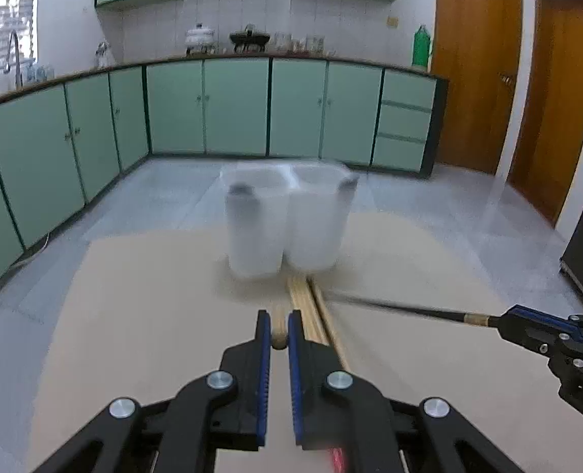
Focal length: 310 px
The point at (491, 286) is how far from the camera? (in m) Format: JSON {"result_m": 1.180}
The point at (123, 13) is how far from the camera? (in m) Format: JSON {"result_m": 2.035}
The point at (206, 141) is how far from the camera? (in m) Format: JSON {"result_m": 2.178}
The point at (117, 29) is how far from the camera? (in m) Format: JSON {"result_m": 2.043}
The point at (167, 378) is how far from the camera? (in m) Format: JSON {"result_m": 0.252}
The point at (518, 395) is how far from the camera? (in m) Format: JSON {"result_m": 0.235}
